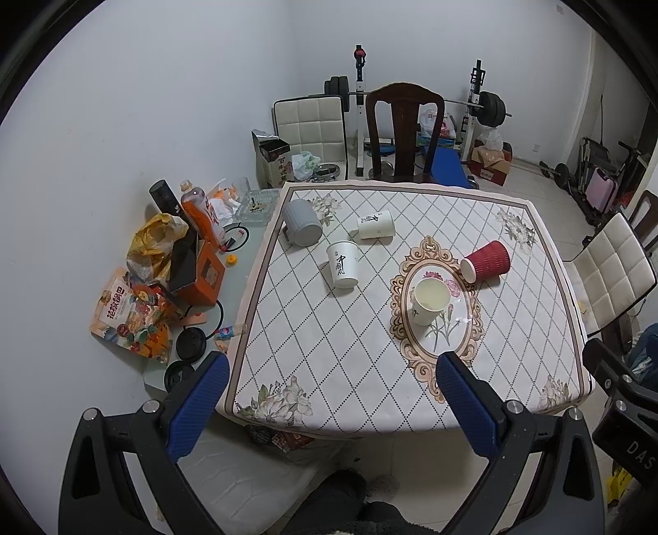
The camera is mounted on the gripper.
- Sanity check: how long is the white paper cup at pixel (341, 253) really? Give it in inches.
- Around 4.2 inches long.
- How wide is the white paper cup at pixel (341, 253) where the fingers would close on it? Give it in inches.
- 2.5 inches or so.
- How far is the red ribbed cup at pixel (487, 262) located from the grey cup at pixel (302, 231)? Give it in inches.
- I get 18.2 inches.
- How far back from the lens is the grey cup at pixel (302, 231)? Give it in inches.
- The depth is 24.6 inches.
- How far away from the viewer does the white paper cup at pixel (341, 253) sit? Give it in inches.
- 22.3 inches, roughly.
